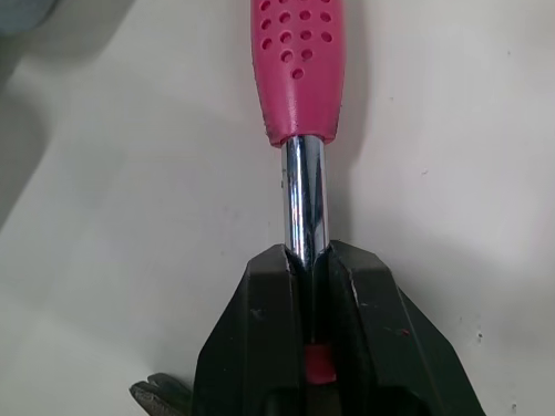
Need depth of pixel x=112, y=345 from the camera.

Approximately 4.0 in.

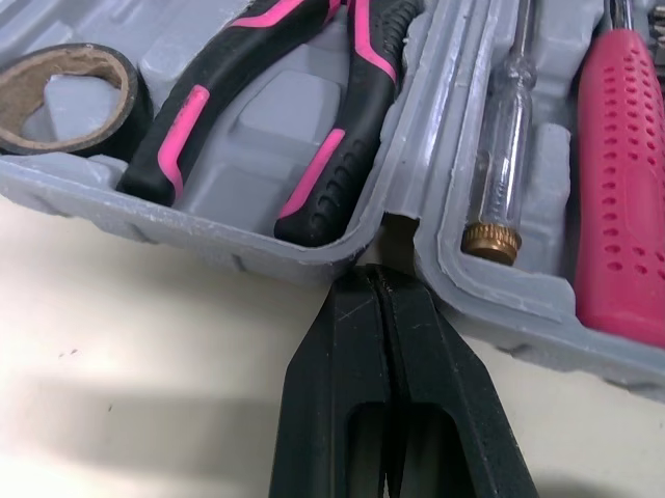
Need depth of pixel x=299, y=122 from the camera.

Approximately 4.2 in.

